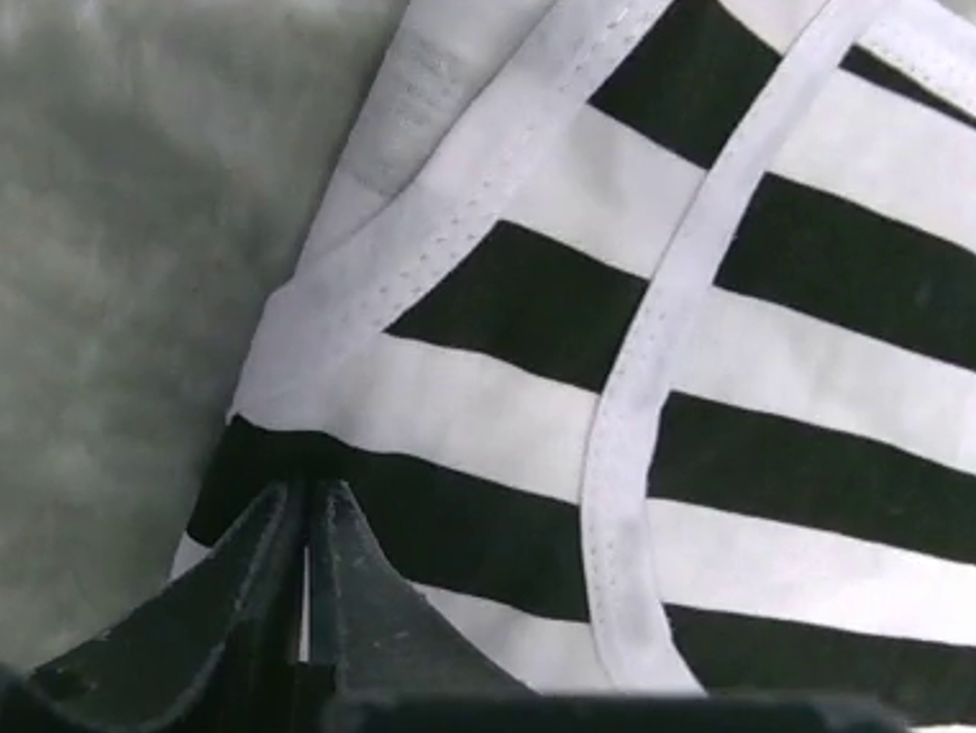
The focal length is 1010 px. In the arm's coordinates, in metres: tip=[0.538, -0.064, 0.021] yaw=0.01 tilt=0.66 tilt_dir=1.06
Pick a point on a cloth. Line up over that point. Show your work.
Cloth: pixel (715, 329)
Where the gripper would land: (297, 490)
Error right in the picture ~ 0.072 m
Error up in the picture ~ 0.020 m
Picture right, in the arm's axes = (cos(yaw), sin(yaw)) = (cos(0.01), sin(0.01)) = (1.000, 0.010)
Picture up, in the arm's axes = (-sin(yaw), cos(yaw)) = (-0.010, 1.000)
Move = error right * picture right + error up * picture up = 0.072 * (1.000, 0.010) + 0.020 * (-0.010, 1.000) = (0.072, 0.021) m
New position = tip + move = (0.538, -0.064) + (0.072, 0.021) = (0.610, -0.043) m
Length of the move = sqrt(0.072**2 + 0.021**2) = 0.075 m
Already lined up (within 0.02 m)? 0.075 >= 0.02, so no
